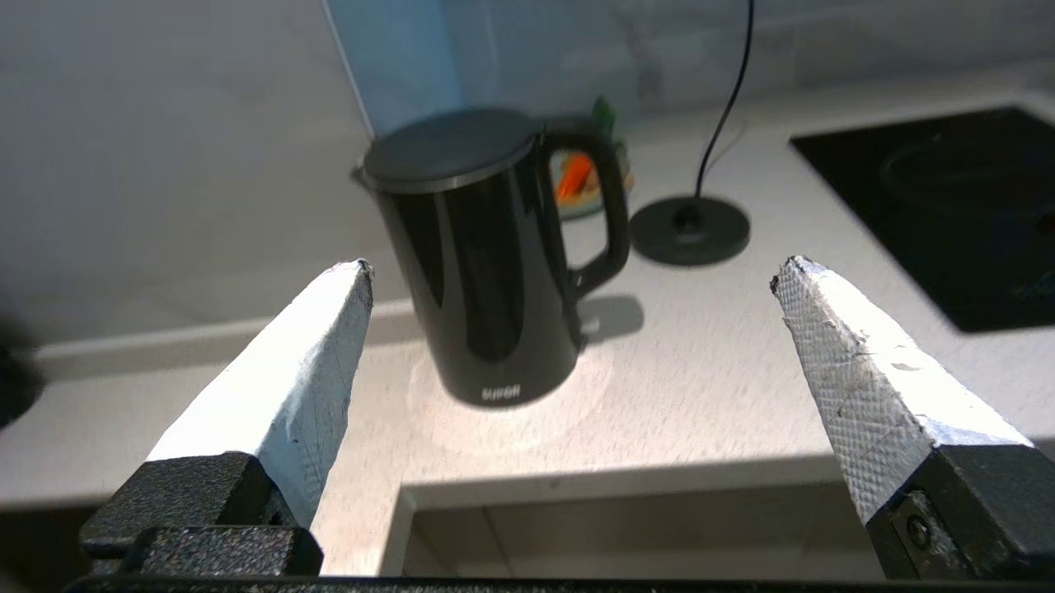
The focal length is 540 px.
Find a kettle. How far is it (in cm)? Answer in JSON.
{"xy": [456, 178], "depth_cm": 35.7}
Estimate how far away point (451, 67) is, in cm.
79.4
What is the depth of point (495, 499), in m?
0.444
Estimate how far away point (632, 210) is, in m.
0.692
